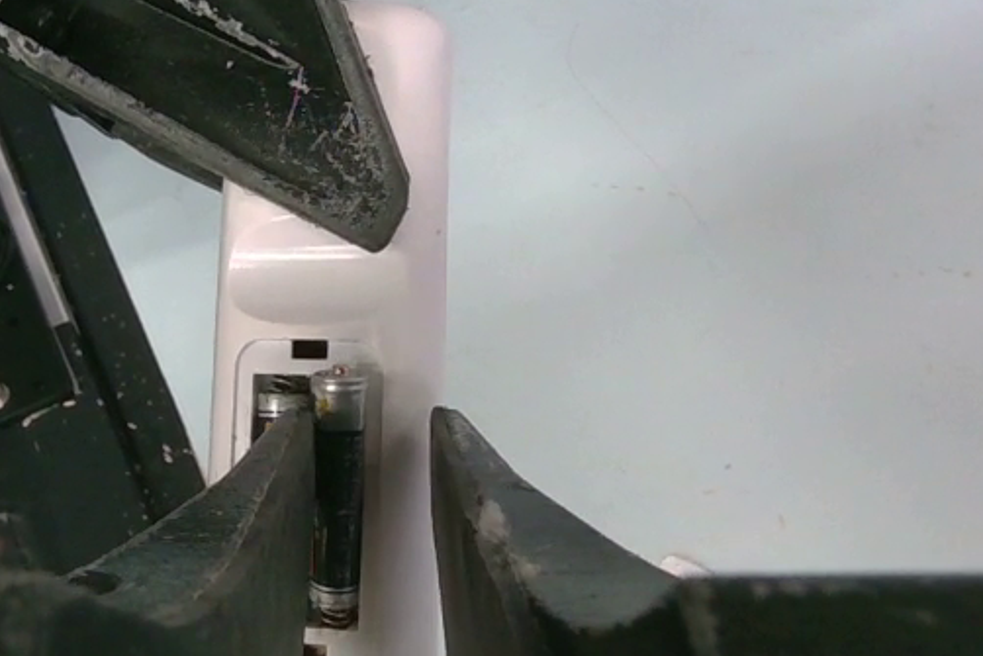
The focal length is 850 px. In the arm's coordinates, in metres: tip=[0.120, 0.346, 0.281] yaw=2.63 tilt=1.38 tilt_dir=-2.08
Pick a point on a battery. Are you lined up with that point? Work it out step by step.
Battery: at (341, 382)
Spot straight below the gripper: (372, 443)
Gap right in the picture ≈ -0.005 m
Gap up in the picture ≈ 0.010 m
Picture right, in the arm's axes = (cos(yaw), sin(yaw)) = (cos(2.63), sin(2.63)) = (-0.872, 0.490)
Picture up, in the arm's axes = (-sin(yaw), cos(yaw)) = (-0.490, -0.872)
Move = gap right * picture right + gap up * picture up = -0.005 * (-0.872, 0.490) + 0.010 * (-0.490, -0.872) = (-0.001, -0.011) m
Goal = tip + move = (0.120, 0.346) + (-0.001, -0.011) = (0.119, 0.335) m
Length of the move = sqrt((-0.001)^2 + (-0.011)^2) = 0.011 m
Lined up (within 0.02 m)? 0.011 < 0.02, so yes
